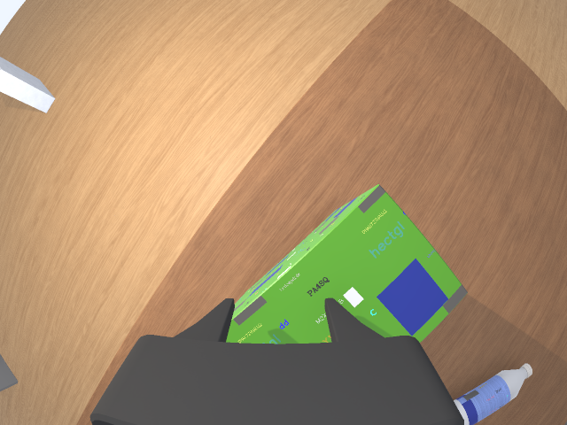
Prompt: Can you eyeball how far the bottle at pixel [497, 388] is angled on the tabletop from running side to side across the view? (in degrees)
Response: 20

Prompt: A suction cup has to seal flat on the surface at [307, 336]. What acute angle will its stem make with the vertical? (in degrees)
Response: 0

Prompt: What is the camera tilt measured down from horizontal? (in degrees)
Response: 85

